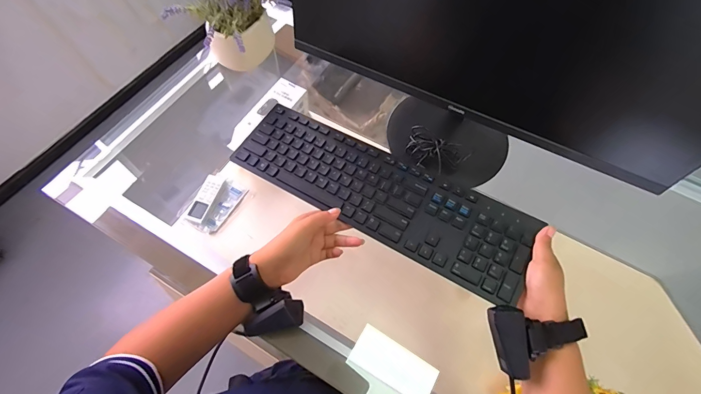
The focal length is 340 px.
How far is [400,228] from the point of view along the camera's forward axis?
440 millimetres

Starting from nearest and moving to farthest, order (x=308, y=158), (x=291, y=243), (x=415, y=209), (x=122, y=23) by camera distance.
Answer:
(x=291, y=243)
(x=415, y=209)
(x=308, y=158)
(x=122, y=23)

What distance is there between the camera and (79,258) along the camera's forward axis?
4.833 ft

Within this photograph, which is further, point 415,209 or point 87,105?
point 87,105

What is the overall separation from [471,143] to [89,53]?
207.0cm

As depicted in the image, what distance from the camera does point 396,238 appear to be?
0.435m

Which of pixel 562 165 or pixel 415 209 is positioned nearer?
pixel 415 209

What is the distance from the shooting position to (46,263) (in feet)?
4.761

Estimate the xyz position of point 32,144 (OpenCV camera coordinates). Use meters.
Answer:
(-1.571, -0.257, 1.658)

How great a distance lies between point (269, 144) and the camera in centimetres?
52.4

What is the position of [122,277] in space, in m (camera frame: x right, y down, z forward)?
(-0.993, 0.349, 1.463)

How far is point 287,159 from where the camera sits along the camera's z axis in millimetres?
507

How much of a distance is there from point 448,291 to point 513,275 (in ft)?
1.221

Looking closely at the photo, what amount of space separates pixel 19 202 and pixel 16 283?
1.178 feet

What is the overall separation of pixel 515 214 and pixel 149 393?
45.9cm

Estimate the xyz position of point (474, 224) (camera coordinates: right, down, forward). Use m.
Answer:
(0.159, 0.036, 0.432)

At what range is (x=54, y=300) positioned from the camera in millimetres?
1426

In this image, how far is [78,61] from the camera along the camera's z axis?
172.7cm

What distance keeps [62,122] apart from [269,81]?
1495 mm

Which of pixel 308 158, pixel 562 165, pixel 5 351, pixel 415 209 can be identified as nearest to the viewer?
pixel 415 209

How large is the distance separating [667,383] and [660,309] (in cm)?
17.6

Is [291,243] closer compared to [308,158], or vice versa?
[291,243]

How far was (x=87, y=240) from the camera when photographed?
4.853ft
